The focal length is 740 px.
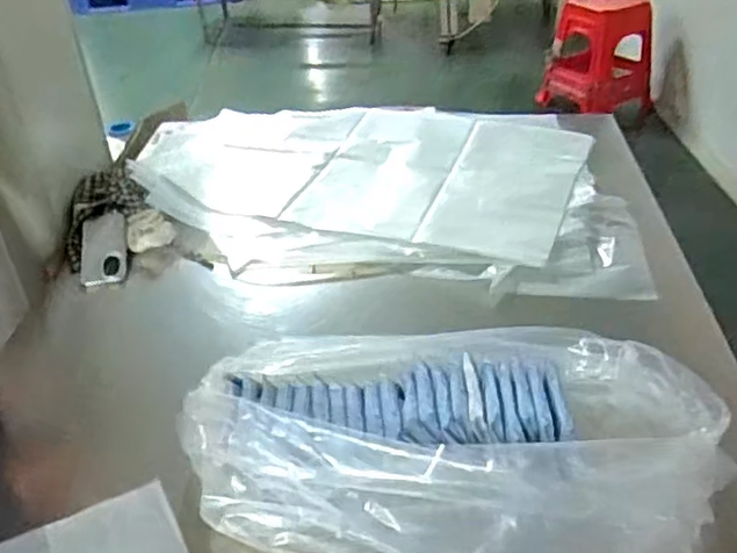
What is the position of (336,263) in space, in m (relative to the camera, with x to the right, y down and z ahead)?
(-0.059, -0.024, 1.339)

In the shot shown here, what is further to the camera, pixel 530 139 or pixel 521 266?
pixel 530 139

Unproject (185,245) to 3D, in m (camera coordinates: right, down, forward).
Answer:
(-0.343, -0.058, 1.391)

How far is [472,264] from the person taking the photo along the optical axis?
1.30 m

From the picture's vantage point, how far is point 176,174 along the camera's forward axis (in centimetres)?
160.9

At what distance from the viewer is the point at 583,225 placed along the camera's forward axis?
136.4 cm

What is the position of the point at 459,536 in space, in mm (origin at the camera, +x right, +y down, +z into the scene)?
(99, 284, 812)

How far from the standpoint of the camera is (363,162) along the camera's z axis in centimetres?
165.0

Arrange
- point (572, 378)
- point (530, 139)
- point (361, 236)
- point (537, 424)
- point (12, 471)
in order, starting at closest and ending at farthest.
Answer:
point (537, 424) → point (572, 378) → point (12, 471) → point (361, 236) → point (530, 139)

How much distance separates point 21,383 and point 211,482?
20.04 inches

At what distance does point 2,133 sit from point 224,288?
47.9cm

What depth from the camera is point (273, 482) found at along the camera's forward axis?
853mm

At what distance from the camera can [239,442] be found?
86.9 centimetres

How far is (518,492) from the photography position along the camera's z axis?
81.5cm

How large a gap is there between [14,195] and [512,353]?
938mm

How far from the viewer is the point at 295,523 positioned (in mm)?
845

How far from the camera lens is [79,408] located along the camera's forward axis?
1.19 metres

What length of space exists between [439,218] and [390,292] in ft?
0.72

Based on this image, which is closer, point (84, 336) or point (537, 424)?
point (537, 424)

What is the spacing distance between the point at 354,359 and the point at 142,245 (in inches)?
22.53

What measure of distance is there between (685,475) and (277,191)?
1.01m

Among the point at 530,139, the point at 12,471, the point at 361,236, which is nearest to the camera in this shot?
the point at 12,471
